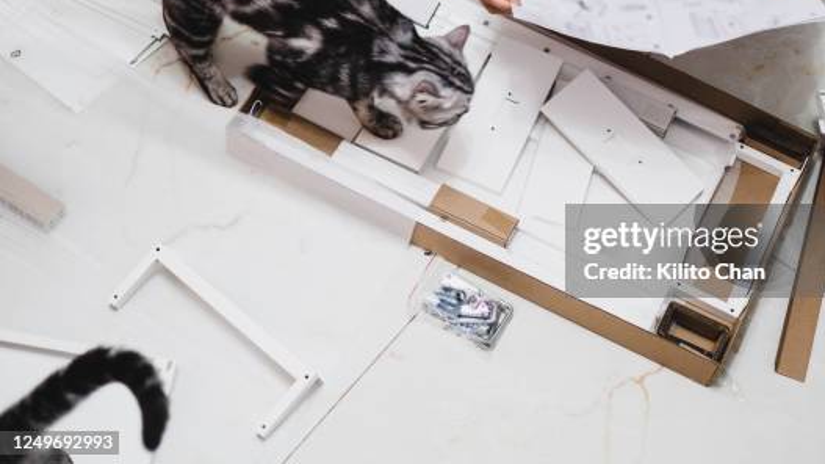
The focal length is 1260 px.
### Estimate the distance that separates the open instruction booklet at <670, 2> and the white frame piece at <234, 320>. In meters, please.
0.74 m.

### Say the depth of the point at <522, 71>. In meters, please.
1.91 m.

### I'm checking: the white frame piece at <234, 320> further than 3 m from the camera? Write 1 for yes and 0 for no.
0

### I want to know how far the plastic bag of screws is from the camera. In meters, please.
1.75 m.

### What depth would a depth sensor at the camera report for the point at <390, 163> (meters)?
1.81 m.

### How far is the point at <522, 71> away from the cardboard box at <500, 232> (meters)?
0.29 m.

